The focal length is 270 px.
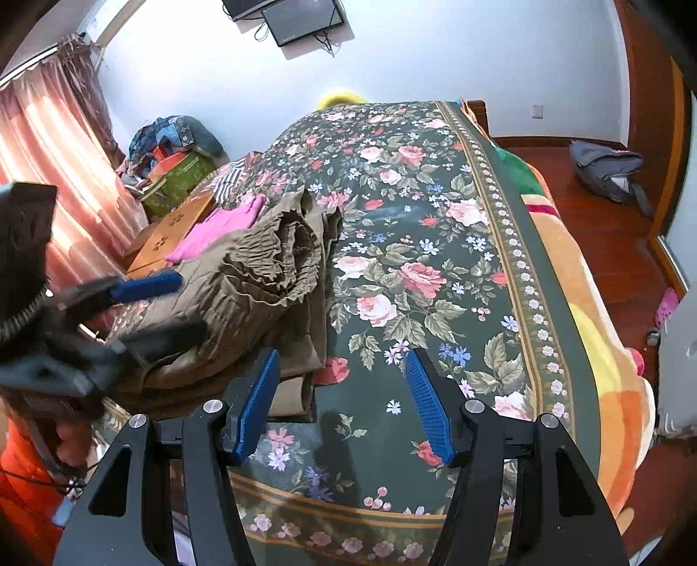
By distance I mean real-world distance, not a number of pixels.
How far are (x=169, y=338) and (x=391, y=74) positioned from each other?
1656mm

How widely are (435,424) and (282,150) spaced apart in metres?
0.821

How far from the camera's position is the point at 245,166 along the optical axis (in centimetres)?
108.1

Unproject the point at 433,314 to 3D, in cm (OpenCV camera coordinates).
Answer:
(8.1, 2.2, 22.4)

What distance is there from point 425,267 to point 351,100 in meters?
1.495

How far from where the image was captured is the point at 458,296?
0.241 m

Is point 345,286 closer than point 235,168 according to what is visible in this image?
Yes

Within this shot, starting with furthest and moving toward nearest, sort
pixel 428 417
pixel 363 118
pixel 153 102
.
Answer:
pixel 153 102 > pixel 363 118 > pixel 428 417

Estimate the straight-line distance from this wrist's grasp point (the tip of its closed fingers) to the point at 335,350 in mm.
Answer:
65

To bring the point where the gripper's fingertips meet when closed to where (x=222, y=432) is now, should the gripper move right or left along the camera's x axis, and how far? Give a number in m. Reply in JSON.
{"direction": "left", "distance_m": 0.037}

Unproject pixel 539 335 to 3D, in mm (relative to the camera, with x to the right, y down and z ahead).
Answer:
(177, 42, 188)

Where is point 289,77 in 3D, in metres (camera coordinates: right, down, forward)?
(-0.305, -1.254, 1.205)

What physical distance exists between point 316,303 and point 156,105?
219.0 centimetres

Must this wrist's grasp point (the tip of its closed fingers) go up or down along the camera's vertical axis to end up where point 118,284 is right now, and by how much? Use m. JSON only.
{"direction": "up", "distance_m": 0.040}

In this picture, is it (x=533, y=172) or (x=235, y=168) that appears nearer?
(x=533, y=172)

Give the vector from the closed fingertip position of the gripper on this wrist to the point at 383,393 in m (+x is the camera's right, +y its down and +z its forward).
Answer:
(0.027, 0.033, 0.038)

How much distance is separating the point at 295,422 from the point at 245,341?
5.9 centimetres

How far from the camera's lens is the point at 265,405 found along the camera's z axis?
0.091m

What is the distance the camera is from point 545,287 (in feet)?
0.721

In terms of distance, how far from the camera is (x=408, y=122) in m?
0.497

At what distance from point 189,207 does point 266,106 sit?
93.2 centimetres

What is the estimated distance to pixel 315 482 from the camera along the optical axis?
0.122 m

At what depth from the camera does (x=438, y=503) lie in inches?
4.10

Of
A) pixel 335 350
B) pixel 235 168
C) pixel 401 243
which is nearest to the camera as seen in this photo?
pixel 335 350

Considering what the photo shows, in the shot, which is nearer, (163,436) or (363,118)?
(163,436)

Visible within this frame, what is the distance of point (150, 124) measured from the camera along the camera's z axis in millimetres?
1282

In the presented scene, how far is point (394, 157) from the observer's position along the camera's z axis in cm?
41.8
